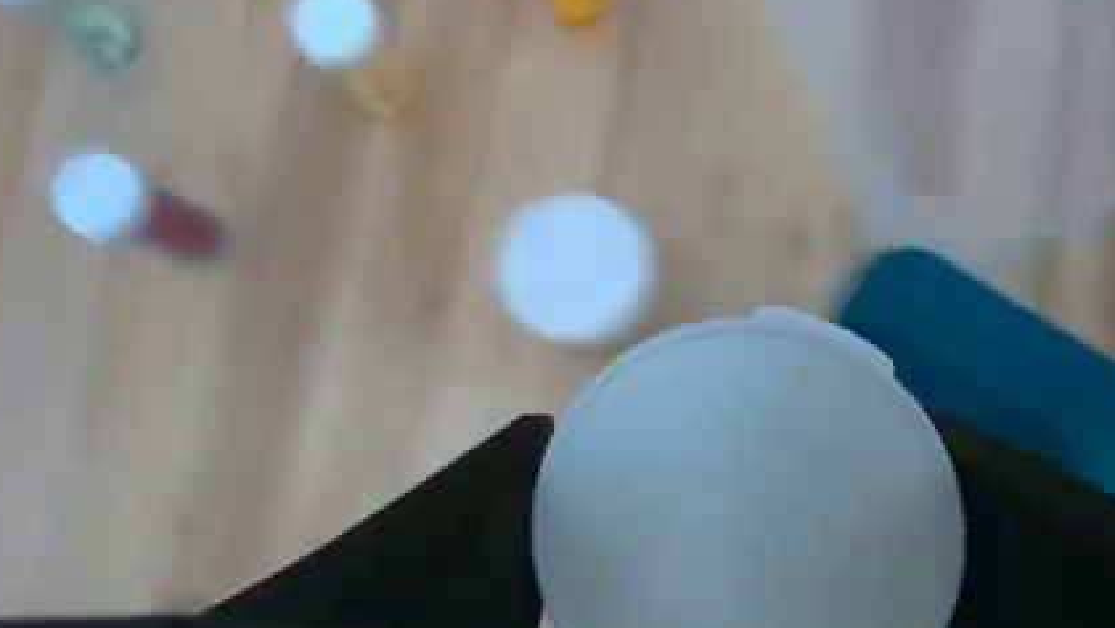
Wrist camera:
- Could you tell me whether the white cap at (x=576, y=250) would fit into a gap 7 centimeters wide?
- Yes
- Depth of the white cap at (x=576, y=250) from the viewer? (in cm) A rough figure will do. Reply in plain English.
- Looking through the camera, the white cap at (x=576, y=250) is about 25 centimeters away.
